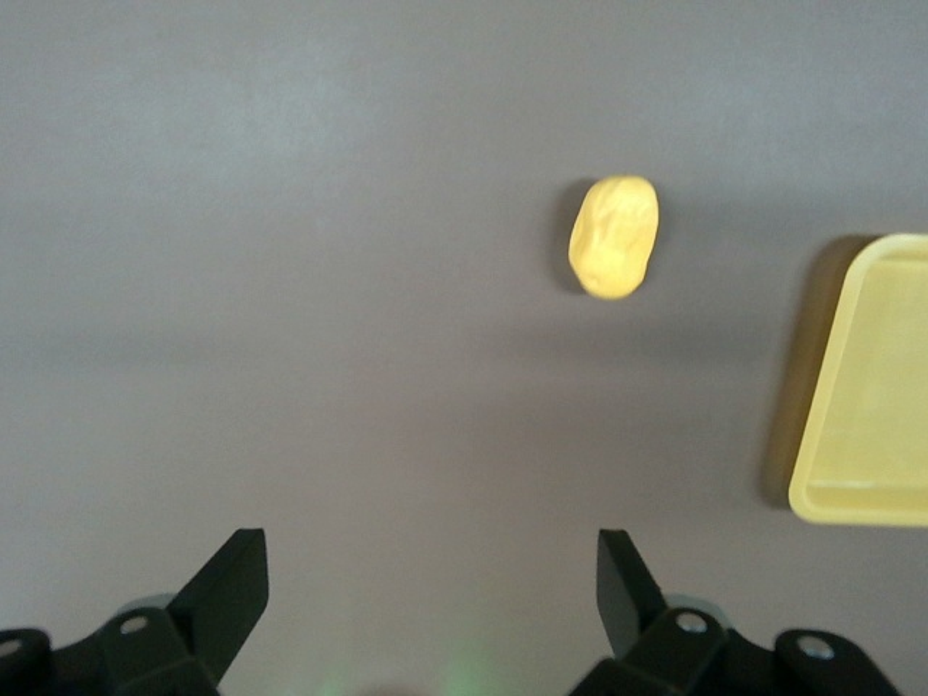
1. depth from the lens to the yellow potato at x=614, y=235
40.7 cm.
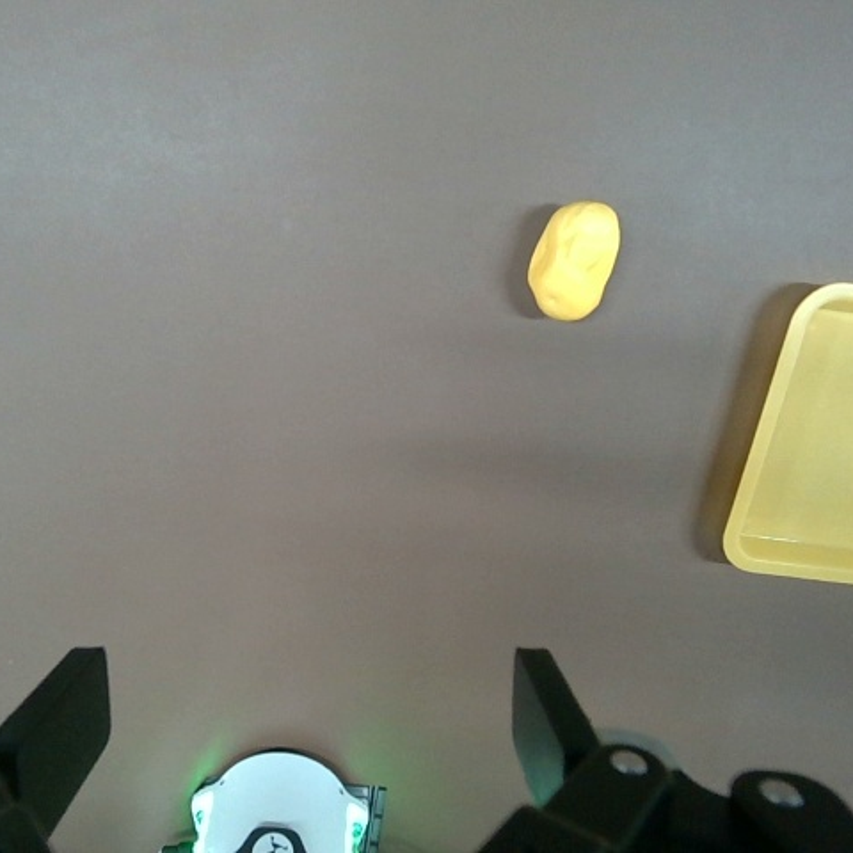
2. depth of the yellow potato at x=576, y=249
52.3 cm.
